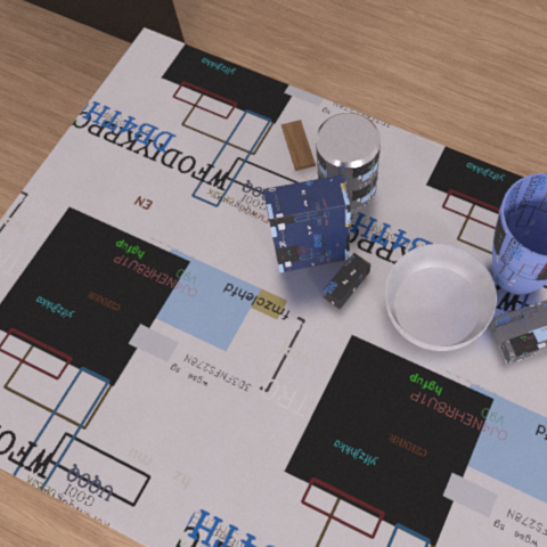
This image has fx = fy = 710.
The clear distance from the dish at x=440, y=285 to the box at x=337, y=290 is 1 in.
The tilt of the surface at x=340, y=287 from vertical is 89°.
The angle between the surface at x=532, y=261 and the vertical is 2°.
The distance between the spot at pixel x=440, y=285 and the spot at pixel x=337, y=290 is 5 in.
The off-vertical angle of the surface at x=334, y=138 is 90°.
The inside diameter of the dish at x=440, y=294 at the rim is 5 in.
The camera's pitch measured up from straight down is 24°.
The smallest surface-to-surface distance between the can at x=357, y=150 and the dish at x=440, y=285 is 4 in.
